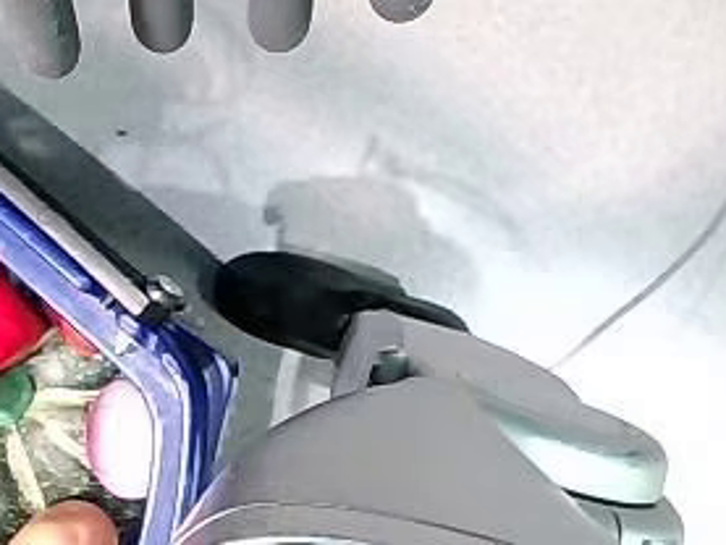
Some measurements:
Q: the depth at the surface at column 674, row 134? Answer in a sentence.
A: The surface at column 674, row 134 sits about 69.2 cm away.
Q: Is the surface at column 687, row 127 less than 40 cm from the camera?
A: no
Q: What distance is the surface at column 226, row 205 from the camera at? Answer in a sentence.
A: It's about 70.6 cm away.
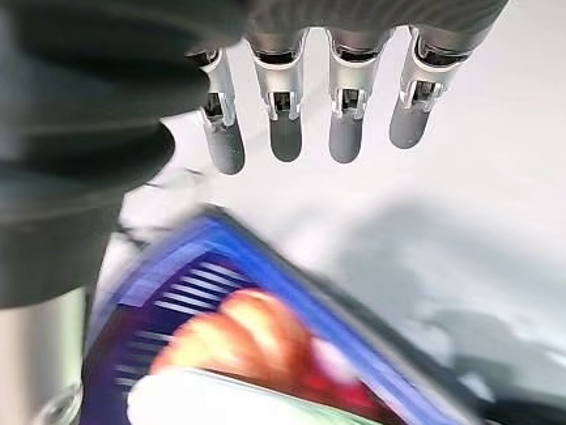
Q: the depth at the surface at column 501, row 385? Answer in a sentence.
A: The surface at column 501, row 385 sits about 58.8 cm away.
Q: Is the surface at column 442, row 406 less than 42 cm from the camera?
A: yes
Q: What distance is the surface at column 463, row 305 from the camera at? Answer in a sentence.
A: It's about 66.2 cm away.
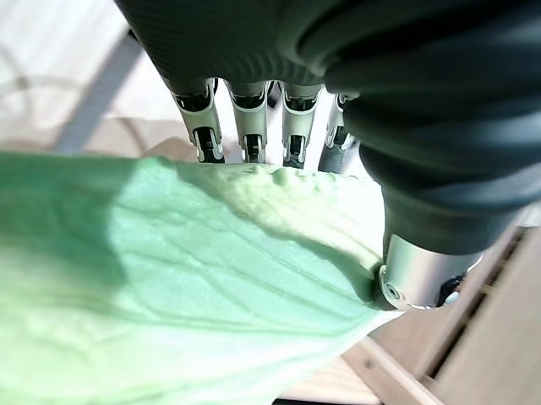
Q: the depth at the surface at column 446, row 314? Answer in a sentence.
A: The surface at column 446, row 314 sits about 23.2 cm away.
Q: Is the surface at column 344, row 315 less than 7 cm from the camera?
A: no
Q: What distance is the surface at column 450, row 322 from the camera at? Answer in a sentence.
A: It's about 22.8 cm away.
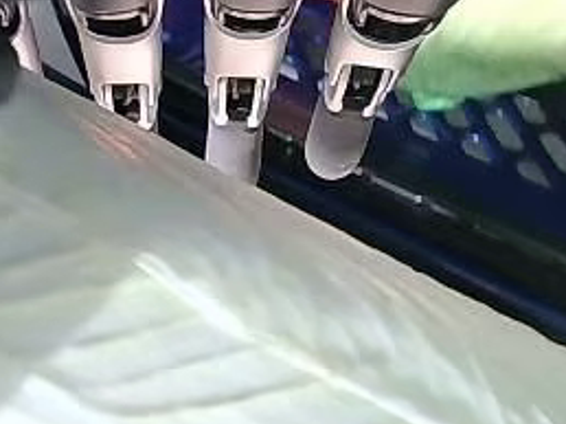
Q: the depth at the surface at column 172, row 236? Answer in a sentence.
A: The surface at column 172, row 236 sits about 9.5 cm away.
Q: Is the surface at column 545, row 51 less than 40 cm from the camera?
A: yes
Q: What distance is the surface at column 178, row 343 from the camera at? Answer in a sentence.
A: It's about 8.8 cm away.
